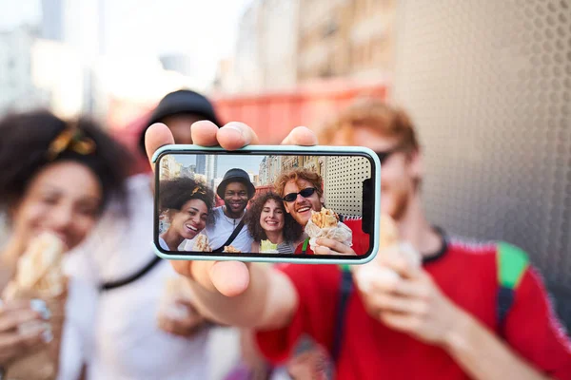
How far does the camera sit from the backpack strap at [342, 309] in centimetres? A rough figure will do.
Looks like 85 centimeters.
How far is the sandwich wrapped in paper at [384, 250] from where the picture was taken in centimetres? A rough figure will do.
Estimated at 77 centimeters.
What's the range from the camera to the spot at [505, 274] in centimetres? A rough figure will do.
Close to 83 centimeters.
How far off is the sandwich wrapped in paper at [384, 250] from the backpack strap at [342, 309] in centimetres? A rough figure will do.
Best guess: 15 centimeters.
